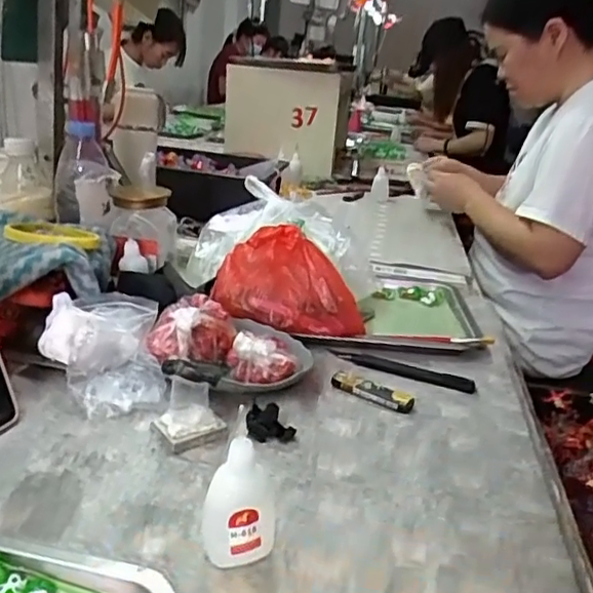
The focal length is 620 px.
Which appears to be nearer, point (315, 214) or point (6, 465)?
point (6, 465)

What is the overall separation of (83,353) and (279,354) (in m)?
0.172

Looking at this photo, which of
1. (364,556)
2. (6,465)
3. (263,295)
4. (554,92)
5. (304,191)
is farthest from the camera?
(304,191)

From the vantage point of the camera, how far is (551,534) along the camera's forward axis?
426 mm

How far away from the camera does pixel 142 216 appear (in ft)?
2.329

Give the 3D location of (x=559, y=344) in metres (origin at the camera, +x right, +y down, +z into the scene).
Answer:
(0.473, 0.086, 1.117)

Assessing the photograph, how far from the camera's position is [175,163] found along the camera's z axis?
46.56 inches

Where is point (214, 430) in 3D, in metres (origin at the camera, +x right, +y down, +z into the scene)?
(-0.066, 0.108, 0.502)

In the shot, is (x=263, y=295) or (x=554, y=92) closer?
(x=263, y=295)

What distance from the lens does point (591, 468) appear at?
33.30 inches

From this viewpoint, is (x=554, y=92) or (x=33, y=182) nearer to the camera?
(x=33, y=182)

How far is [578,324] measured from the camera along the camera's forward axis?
43.30 inches

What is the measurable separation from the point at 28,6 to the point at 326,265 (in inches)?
20.31

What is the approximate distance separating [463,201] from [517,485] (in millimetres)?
743

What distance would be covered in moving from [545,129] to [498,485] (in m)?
0.807

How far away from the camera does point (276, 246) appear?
0.651 metres

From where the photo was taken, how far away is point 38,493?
0.429 metres

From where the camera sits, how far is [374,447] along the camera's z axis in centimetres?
50.2

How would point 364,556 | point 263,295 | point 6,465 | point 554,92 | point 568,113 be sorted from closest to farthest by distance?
point 364,556 < point 6,465 < point 263,295 < point 568,113 < point 554,92

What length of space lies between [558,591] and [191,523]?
23.2 centimetres

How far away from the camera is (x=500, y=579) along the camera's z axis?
383 millimetres

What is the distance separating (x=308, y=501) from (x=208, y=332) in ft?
0.665

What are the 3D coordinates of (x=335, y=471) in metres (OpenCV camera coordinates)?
(0.030, 0.133, 0.474)
